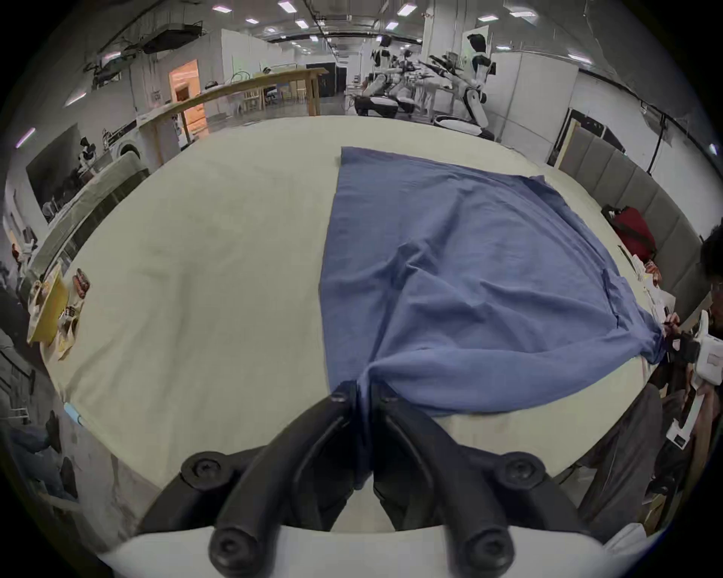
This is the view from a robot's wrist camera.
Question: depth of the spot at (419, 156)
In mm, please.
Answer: Roughly 415 mm.

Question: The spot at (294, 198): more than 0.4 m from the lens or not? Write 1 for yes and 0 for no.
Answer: 0

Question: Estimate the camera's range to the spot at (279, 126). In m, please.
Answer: I'd say 0.622 m.

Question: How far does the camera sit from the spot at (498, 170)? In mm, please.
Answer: Somewhere near 449 mm.

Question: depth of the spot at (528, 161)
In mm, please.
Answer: 661 mm.

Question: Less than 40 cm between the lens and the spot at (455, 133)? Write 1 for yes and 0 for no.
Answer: 0

